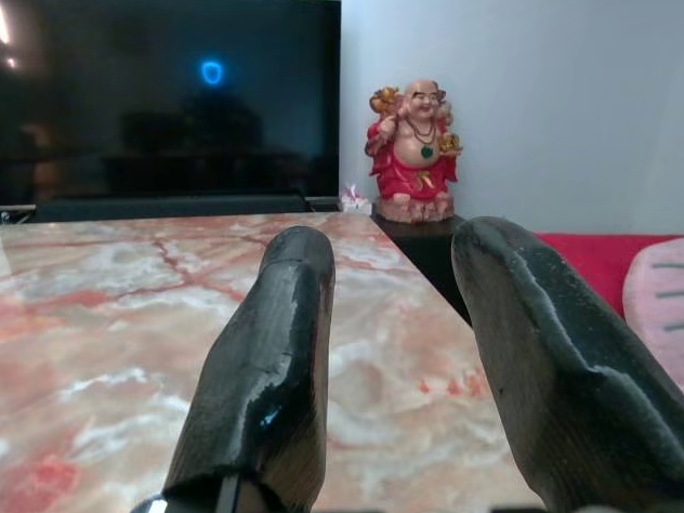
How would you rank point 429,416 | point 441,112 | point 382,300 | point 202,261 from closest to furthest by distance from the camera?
point 429,416 → point 382,300 → point 202,261 → point 441,112

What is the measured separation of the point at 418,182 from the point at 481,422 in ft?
4.12

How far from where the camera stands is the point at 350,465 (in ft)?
0.93

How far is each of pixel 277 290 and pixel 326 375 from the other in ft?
0.06

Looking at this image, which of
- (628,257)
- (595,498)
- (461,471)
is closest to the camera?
(595,498)

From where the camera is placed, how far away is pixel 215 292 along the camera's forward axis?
535mm

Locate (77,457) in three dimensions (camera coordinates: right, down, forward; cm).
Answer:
(-17.8, 13.5, 29.0)

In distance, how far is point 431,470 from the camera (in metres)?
0.28

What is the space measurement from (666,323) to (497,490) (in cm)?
66.4

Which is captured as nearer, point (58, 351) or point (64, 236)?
point (58, 351)

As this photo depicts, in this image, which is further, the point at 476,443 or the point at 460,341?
the point at 460,341

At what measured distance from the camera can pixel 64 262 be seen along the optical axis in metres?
0.64

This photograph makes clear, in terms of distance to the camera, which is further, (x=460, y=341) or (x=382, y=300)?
(x=382, y=300)

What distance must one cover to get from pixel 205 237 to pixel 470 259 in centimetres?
71.3

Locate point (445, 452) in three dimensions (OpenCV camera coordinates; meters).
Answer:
(0.069, 0.132, 0.291)

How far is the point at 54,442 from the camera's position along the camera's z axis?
0.992 feet

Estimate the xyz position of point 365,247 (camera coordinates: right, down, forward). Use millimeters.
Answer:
(36, -14, 693)

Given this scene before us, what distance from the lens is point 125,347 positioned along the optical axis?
0.42m

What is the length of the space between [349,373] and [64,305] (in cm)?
35.6

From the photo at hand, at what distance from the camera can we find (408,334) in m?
0.44

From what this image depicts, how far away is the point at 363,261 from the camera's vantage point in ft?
2.08

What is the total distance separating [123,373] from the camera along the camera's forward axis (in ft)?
1.24

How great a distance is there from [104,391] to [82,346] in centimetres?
8.9
